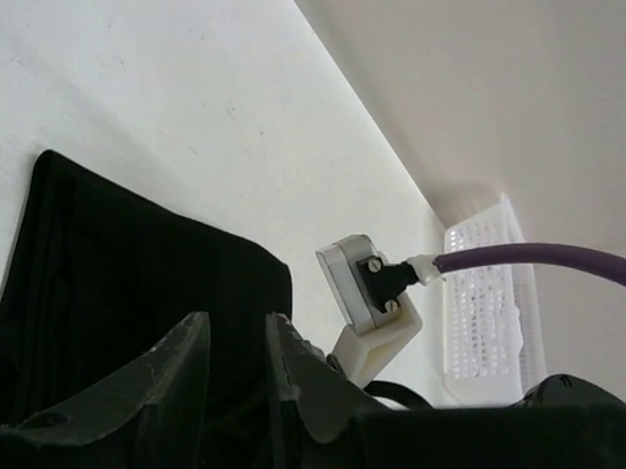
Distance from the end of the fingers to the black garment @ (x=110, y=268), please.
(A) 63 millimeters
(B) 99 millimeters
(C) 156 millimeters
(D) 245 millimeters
C
